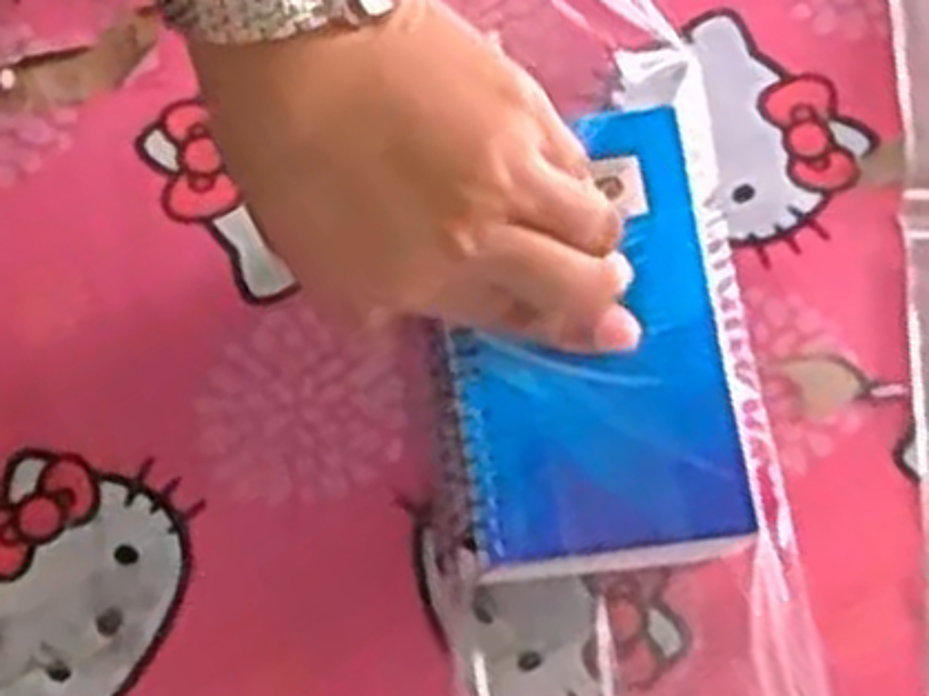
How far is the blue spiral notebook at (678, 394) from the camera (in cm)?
51.7
